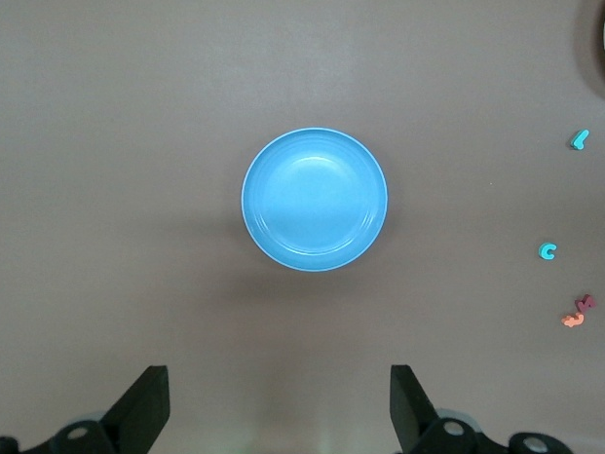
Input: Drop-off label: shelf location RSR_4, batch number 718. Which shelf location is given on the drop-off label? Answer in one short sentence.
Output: The shelf location is RSR_4.
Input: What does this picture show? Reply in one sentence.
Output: A blue plate sits on a plain grey-brown surface, with a few small colourful pieces to the right and two dark gripper fingers at the bottom edge.
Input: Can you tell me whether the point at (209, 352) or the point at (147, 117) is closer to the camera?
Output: The point at (147, 117)
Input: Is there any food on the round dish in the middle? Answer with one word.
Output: No
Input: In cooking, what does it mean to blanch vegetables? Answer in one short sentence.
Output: It means boiling them briefly and then cooling them quickly in ice water.
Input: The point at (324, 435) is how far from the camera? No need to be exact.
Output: 63 cm
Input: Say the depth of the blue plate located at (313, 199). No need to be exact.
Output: 53 cm
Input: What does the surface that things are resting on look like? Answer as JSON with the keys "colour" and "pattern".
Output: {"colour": "grey-brown", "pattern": "plain"}
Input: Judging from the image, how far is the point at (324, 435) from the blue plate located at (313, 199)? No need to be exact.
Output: 40 cm
